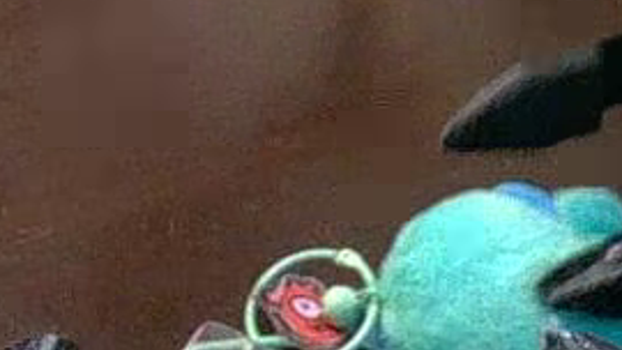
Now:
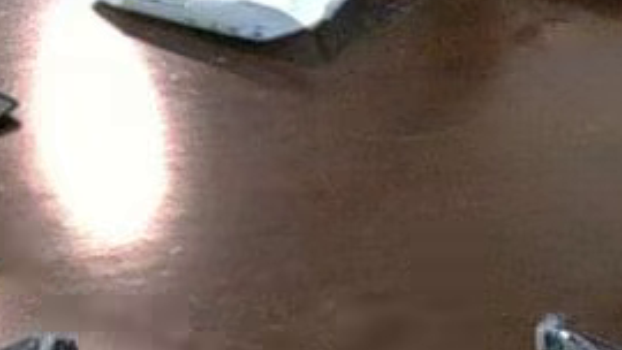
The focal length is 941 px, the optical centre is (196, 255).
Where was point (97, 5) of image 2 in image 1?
out of view
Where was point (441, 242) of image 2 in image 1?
[50, 94]
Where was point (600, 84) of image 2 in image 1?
out of view
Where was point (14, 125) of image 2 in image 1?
out of view
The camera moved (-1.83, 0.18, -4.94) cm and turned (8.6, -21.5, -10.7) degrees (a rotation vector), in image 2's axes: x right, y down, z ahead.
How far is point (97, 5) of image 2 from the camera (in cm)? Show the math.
Match in image 1: out of view, so can't triangulate
Depth ≈ 61.9 cm
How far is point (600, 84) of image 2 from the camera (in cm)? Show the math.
Match in image 1: out of view, so can't triangulate
Depth ≈ 48.1 cm
